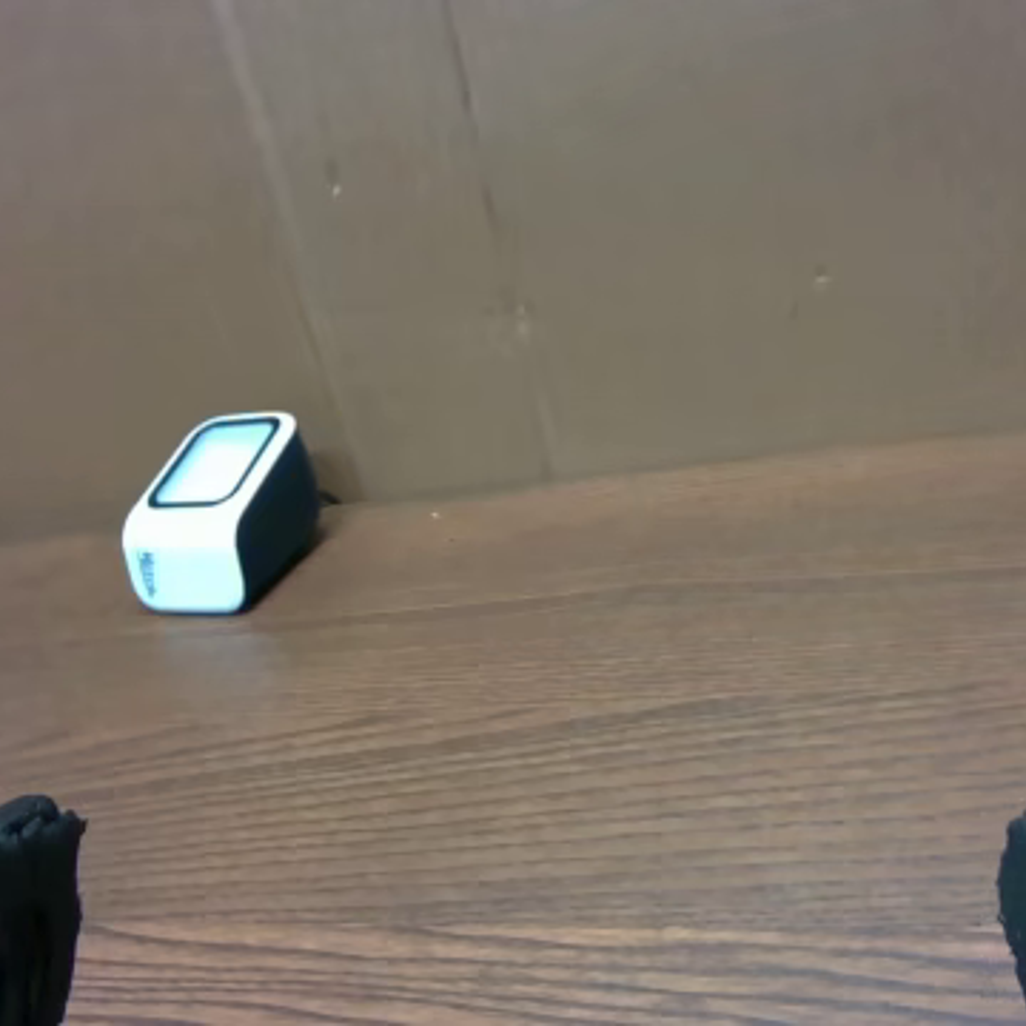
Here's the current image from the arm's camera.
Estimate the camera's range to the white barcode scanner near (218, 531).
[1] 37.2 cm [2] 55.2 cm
[2] 55.2 cm
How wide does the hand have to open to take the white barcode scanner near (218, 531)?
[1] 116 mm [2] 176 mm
[1] 116 mm
